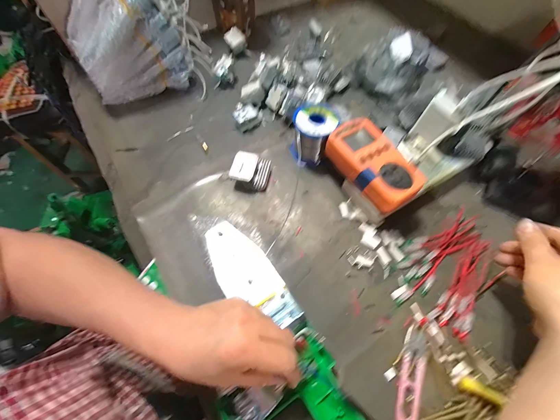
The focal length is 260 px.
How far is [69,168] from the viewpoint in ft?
3.61

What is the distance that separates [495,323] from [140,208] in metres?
0.47

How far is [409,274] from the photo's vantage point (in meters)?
0.32

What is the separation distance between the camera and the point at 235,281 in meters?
0.30

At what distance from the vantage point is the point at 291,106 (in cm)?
41.9

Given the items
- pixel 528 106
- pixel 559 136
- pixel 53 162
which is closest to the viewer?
pixel 528 106

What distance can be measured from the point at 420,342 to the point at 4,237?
1.422 feet

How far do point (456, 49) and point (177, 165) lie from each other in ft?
2.09

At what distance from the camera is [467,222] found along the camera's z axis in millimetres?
360

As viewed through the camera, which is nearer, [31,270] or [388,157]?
[31,270]

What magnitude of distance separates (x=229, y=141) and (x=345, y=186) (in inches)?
8.24

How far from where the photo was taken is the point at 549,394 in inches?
6.83

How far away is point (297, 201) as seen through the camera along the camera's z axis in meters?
0.38

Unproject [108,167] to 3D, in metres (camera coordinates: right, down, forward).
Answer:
(-0.279, -0.070, 0.417)

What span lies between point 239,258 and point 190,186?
0.440 ft

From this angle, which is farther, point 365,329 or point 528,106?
point 528,106

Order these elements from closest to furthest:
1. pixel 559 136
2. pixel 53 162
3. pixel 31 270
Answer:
pixel 31 270, pixel 559 136, pixel 53 162

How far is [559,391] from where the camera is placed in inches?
6.70

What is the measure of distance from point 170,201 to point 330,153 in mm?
234

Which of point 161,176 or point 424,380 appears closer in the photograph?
point 424,380

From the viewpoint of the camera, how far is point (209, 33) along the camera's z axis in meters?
0.55

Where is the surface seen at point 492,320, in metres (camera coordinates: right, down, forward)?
(0.253, 0.131, 0.304)

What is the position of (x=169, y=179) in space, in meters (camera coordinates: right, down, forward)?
(-0.165, -0.046, 0.382)
